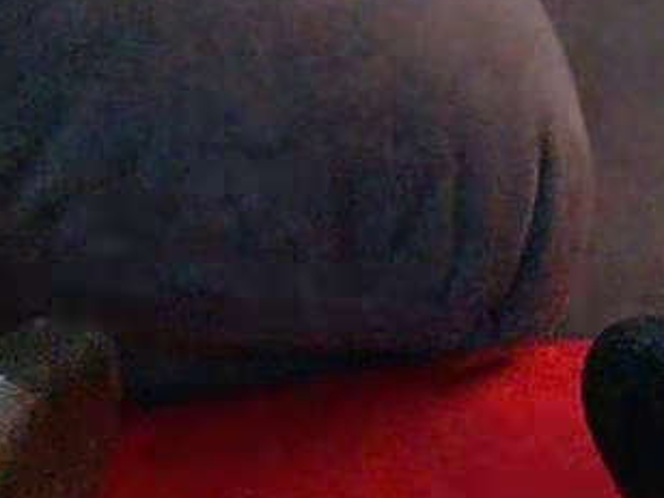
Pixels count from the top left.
The 3D distance between the spot at 270,451 and the spot at 7,205 comes to 0.10 metres.
When the spot at 270,451 and the spot at 160,130 are compared by distance to the camera, the closer is the spot at 160,130.
The z-distance from the camera to the spot at 313,44 is 0.18 metres.
The vector from the spot at 160,130 to the spot at 313,44 has a length of 0.03 metres.
The range from the camera to the spot at 136,167 is 0.17 metres.
The estimated depth of the spot at 462,35 from the camera is 0.20 metres.
